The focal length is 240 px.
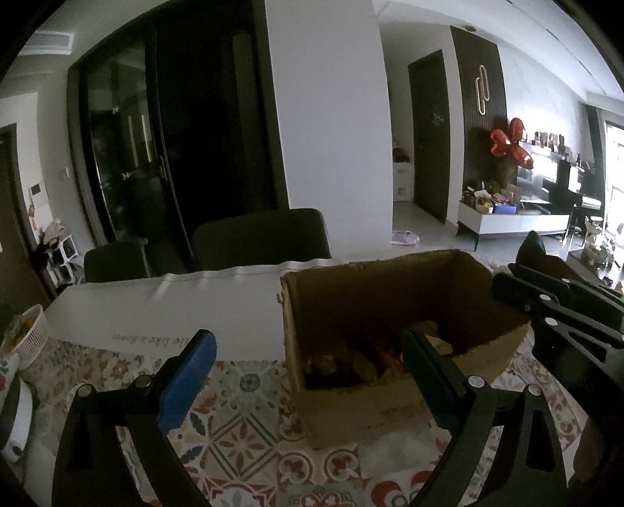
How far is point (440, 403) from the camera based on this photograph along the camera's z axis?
0.07 meters

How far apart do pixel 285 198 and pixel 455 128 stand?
1980 millimetres

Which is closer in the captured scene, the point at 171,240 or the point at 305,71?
the point at 305,71

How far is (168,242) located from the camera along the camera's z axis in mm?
1467

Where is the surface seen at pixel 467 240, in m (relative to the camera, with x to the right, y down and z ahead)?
(1.624, -0.251, 2.081)

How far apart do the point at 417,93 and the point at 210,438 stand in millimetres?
3576

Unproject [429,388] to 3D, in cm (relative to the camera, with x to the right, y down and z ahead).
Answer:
(4.8, 4.9, 7.8)

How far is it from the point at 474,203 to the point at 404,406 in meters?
2.30

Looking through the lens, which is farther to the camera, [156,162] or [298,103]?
[156,162]

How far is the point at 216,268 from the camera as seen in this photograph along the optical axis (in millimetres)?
602

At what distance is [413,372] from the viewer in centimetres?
9.2

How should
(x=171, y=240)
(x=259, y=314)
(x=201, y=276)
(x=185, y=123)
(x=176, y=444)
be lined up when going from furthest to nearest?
1. (x=171, y=240)
2. (x=185, y=123)
3. (x=201, y=276)
4. (x=259, y=314)
5. (x=176, y=444)

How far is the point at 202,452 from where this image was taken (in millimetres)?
204

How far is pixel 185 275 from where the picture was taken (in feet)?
1.92

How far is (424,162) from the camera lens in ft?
8.78

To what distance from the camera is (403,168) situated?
301.0cm

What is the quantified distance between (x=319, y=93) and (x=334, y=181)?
0.48 metres
